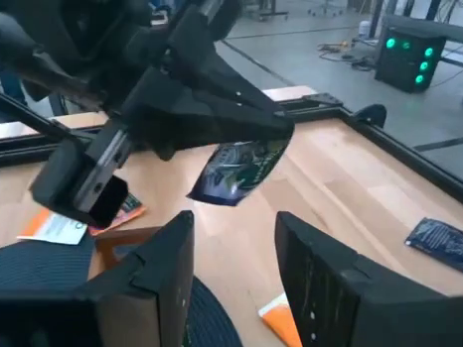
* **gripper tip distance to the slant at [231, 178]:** 6 cm
